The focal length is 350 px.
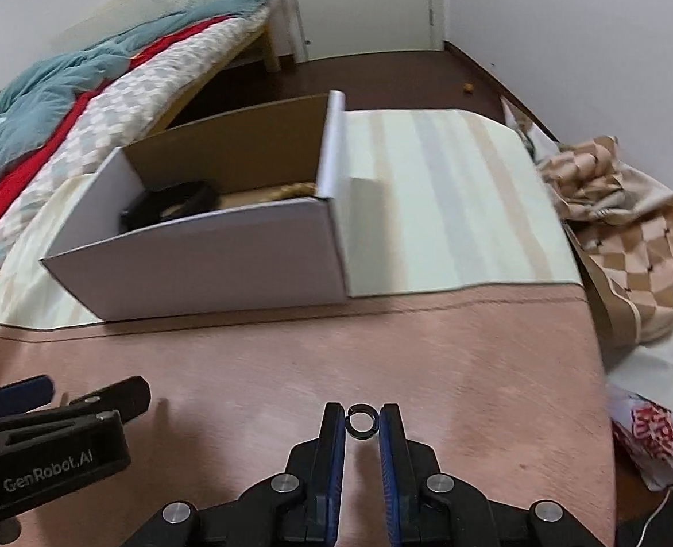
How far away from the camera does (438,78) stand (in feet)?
5.038

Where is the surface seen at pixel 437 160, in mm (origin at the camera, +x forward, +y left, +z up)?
(258, -77, 90)

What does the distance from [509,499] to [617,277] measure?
0.503m

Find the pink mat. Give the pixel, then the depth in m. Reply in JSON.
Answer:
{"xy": [479, 370], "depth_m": 0.152}

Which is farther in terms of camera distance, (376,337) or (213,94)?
(213,94)

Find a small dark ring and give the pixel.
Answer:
(362, 420)

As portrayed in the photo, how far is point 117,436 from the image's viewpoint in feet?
0.301

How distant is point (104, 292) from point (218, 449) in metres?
0.117

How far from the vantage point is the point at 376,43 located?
1.900 m

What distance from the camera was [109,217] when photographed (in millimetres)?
222

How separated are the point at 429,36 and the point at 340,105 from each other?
2243 mm

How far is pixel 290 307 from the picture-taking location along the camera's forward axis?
190mm

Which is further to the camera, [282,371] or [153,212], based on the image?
[153,212]

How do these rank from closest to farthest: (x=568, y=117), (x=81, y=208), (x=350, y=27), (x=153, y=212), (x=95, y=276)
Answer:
(x=95, y=276)
(x=81, y=208)
(x=153, y=212)
(x=568, y=117)
(x=350, y=27)

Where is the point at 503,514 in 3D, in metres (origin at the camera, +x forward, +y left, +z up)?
(0.057, -0.036, -0.052)

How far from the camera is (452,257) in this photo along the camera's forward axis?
0.649 feet

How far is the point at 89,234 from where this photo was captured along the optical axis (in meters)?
0.201

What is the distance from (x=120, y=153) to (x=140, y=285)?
133mm

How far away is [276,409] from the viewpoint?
0.510ft
